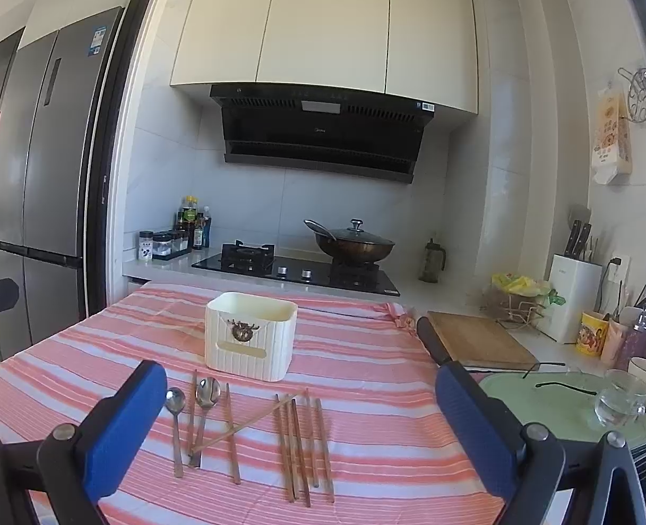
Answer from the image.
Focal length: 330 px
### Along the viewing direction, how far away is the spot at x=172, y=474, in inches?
roughly 12.0 inches

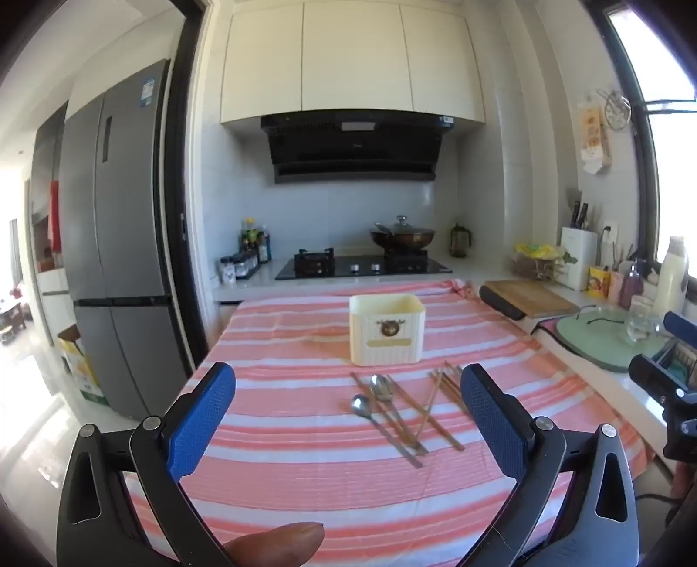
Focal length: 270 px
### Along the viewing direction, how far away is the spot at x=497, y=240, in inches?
roughly 44.0 inches

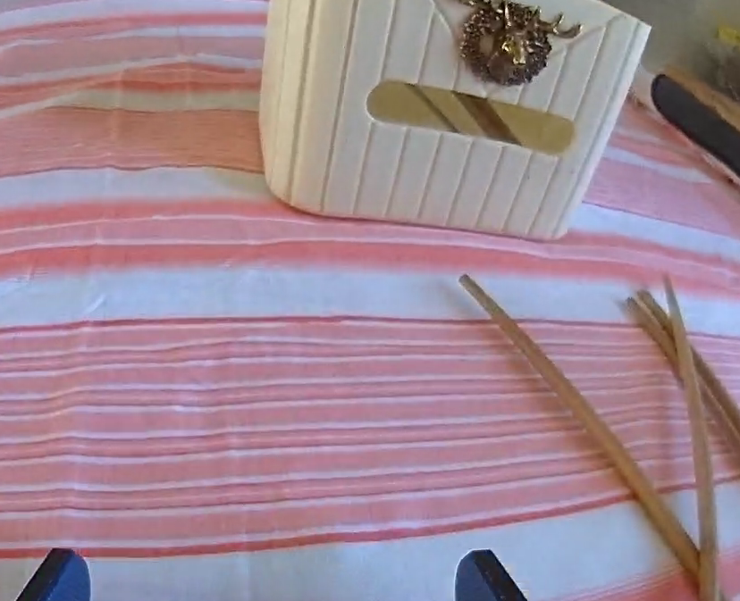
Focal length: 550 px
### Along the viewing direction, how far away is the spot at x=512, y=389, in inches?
roughly 7.4 inches

